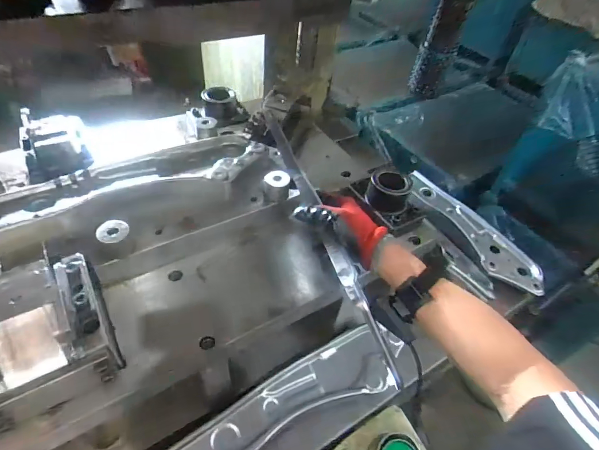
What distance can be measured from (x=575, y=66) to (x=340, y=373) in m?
1.51

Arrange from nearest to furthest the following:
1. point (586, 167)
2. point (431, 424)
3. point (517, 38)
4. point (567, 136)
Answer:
point (431, 424), point (586, 167), point (567, 136), point (517, 38)

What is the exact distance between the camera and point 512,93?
1691 millimetres

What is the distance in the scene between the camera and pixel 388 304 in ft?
1.58

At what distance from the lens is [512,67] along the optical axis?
194.4 cm

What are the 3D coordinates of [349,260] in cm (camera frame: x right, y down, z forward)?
(6.4, 4.5, 47.2)

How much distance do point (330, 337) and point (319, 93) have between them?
0.81m

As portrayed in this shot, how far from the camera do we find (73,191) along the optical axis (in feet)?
1.85

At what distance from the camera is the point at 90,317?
41.3 cm

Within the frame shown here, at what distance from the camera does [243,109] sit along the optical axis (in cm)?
80.9

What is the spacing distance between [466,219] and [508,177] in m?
0.91

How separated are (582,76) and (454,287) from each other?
4.564 ft

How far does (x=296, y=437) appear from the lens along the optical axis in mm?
612

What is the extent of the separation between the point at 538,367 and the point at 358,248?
8.95 inches

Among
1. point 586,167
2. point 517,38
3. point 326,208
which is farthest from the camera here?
point 517,38

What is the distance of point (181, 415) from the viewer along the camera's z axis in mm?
568

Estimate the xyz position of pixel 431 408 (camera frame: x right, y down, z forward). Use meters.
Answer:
(0.226, 0.315, 0.629)

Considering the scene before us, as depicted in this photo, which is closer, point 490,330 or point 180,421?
point 490,330

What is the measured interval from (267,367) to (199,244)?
26.1 centimetres

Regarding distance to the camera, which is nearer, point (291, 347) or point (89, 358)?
point (89, 358)

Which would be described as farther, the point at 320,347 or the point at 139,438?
the point at 320,347

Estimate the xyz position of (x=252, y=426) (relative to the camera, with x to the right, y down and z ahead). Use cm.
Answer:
(-7.4, 31.8, 57.7)

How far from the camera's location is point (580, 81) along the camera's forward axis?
133.0cm
